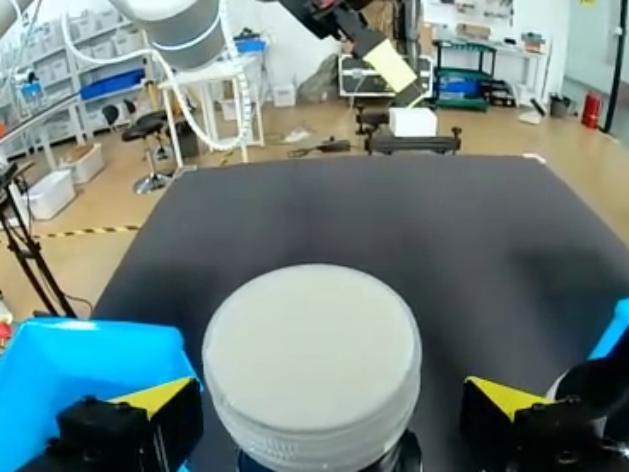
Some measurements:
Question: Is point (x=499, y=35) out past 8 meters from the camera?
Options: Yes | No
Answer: No

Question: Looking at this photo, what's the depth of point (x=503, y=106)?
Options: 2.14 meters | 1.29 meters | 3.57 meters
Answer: 3.57 meters

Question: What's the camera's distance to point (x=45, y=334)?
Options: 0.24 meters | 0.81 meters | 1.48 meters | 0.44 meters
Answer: 0.24 meters

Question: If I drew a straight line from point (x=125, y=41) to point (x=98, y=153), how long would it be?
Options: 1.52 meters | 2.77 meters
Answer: 1.52 meters

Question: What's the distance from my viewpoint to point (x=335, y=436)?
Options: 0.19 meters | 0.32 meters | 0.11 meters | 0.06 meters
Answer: 0.06 meters

